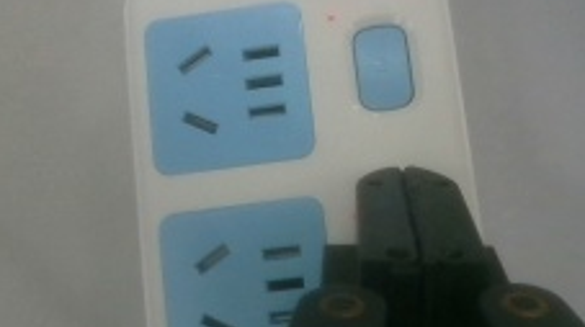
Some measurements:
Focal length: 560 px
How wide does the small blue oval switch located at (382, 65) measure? Around 1.1cm.
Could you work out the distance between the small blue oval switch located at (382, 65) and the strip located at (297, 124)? Around 2.1cm.
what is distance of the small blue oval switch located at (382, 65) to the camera Around 11.6cm.
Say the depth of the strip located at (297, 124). Around 11.6cm.
